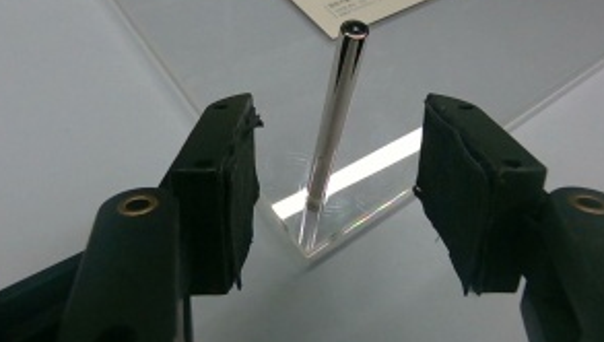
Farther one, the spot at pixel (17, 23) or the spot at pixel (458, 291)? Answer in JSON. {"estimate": "spot at pixel (17, 23)"}
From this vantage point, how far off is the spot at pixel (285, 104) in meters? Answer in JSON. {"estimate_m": 0.166}
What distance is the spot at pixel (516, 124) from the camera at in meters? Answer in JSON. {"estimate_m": 0.169}
